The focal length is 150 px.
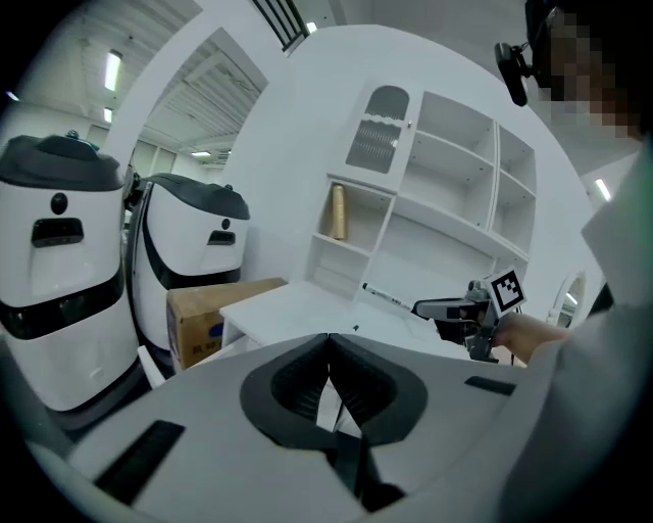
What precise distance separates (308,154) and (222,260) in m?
0.847

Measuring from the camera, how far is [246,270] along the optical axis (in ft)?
3.571

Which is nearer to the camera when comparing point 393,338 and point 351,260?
point 393,338

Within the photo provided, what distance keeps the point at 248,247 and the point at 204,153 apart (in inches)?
187.57

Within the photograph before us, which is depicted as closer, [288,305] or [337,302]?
[288,305]

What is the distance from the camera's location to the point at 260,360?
67 mm

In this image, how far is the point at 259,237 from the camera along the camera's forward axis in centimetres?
104.5

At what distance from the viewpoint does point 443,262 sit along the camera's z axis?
71.8 cm

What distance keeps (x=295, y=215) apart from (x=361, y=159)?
53.5 centimetres

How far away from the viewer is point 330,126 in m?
0.855

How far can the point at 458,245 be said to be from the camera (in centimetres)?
68.9

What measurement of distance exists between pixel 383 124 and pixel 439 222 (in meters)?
0.507

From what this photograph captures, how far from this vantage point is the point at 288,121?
94.8 centimetres

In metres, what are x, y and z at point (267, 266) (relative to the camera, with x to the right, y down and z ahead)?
(-0.405, 0.035, 1.031)

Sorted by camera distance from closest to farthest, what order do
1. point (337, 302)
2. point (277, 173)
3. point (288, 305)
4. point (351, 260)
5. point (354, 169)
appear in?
point (288, 305) < point (354, 169) < point (337, 302) < point (351, 260) < point (277, 173)

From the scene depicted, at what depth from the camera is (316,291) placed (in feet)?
2.345

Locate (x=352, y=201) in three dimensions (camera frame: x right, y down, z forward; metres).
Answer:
(0.143, -0.326, 0.809)

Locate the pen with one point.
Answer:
(387, 298)
